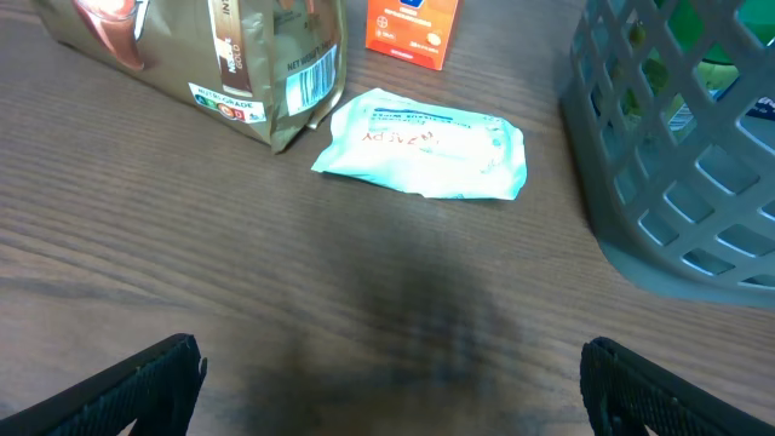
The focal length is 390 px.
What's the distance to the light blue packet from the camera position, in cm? 23.4 cm.
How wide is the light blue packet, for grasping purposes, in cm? 5.8 cm.
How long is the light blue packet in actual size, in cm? 12.8 cm.
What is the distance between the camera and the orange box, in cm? 30.1 cm.
